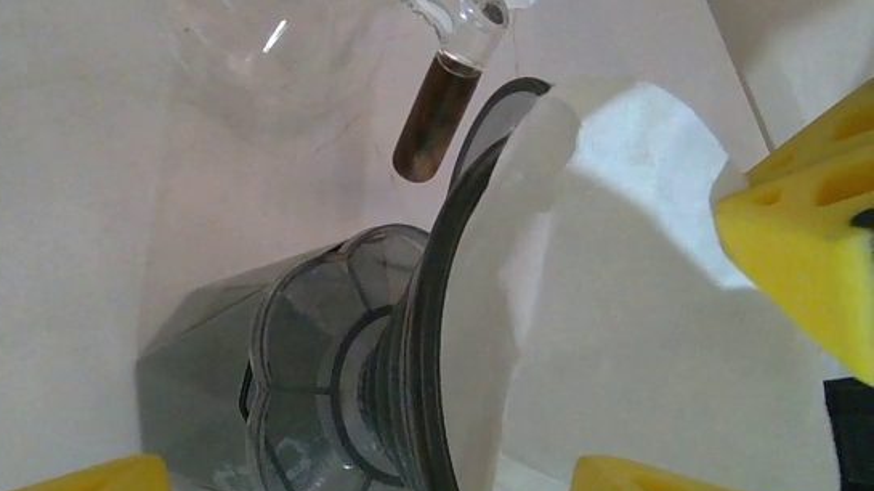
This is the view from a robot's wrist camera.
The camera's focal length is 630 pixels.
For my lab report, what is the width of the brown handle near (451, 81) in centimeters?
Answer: 2.0 centimetres
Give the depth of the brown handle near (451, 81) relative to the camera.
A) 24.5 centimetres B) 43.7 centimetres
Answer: A
